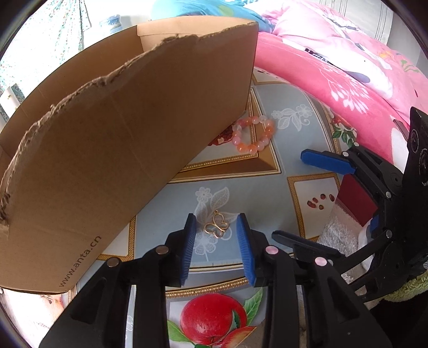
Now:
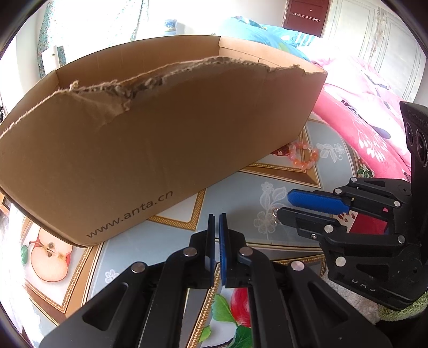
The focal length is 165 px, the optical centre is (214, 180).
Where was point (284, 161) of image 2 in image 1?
[226, 150]
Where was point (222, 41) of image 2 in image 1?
[139, 29]
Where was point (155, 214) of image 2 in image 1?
[100, 252]
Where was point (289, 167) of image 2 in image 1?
[232, 157]
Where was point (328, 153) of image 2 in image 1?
[289, 120]
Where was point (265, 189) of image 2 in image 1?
[201, 198]
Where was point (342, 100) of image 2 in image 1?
[306, 49]
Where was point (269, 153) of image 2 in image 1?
[206, 145]
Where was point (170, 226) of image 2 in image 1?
hidden
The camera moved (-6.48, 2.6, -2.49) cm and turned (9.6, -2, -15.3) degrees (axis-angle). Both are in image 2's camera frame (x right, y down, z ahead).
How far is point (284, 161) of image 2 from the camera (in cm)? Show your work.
Match in image 1: (226, 150)
Lens distortion: too large to triangulate
Estimated depth ≈ 18.9 cm
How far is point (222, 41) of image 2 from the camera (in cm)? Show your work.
Match in image 1: (139, 29)
Lens distortion: too large to triangulate
Estimated depth ≈ 22.5 cm
